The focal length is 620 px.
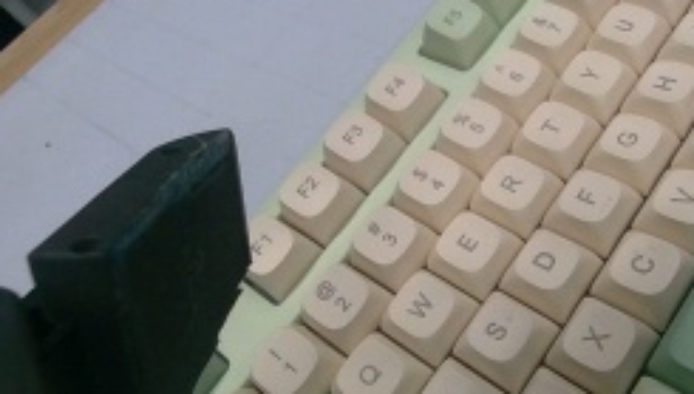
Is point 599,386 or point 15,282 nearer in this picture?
point 599,386

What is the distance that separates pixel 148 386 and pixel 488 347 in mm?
75

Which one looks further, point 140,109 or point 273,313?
point 140,109

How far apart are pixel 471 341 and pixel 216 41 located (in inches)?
8.72

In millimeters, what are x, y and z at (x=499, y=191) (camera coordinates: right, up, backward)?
(38, 1, -148)

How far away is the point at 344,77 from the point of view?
24.9 cm

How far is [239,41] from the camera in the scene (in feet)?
0.97

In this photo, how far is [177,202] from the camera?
0.284 ft

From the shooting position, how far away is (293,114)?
0.25 metres

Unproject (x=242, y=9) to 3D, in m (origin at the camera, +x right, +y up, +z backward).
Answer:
(-0.049, 0.091, -0.312)

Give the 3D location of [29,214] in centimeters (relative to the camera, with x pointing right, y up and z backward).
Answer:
(-13.6, -0.8, -29.1)

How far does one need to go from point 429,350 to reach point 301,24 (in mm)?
188

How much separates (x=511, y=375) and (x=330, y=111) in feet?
0.47

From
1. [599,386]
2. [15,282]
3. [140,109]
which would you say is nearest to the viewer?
[599,386]

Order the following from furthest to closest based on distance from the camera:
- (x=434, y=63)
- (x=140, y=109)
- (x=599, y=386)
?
(x=140, y=109) → (x=434, y=63) → (x=599, y=386)

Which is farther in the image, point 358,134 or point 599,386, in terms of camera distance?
point 358,134

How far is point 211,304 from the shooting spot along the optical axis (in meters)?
0.09

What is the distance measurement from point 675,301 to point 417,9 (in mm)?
170

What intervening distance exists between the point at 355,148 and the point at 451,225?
0.04m

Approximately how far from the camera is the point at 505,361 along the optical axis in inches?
4.93

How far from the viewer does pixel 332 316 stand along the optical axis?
0.15m

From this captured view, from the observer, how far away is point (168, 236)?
84 mm

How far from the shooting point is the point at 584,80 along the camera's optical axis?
154 mm
